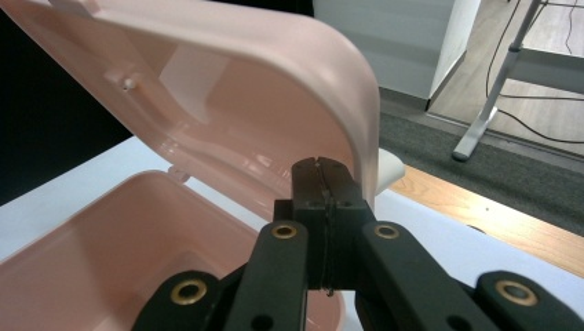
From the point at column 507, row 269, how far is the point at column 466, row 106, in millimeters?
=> Straight line: 1586 mm.
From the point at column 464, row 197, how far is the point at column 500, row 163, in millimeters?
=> Straight line: 1127 mm.
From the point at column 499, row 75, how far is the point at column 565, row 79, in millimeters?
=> Straight line: 230 mm.
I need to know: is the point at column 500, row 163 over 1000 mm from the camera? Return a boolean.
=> true
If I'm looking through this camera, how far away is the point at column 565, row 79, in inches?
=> It's roughly 48.6 in from the lens.
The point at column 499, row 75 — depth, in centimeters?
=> I'd estimate 135.4 cm.
